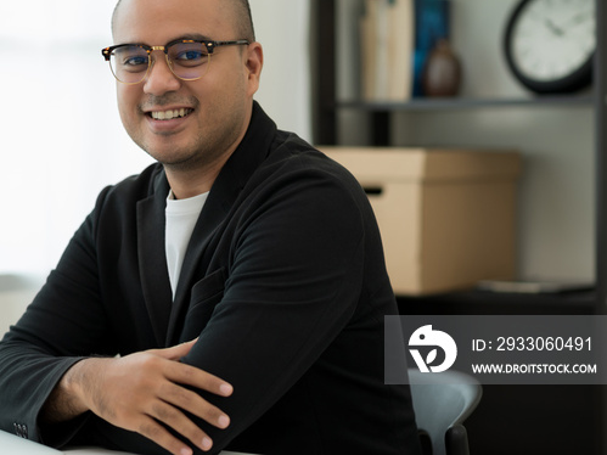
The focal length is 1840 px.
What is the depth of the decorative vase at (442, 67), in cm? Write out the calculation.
Edges: (442, 38), (442, 97)
Physical size ≈ 13.0 cm
Apparent size = 97 - 38 = 59 px
Depth = focal length * physical size / apparent size = 1840 * 13.0 / 59 = 405.4 cm
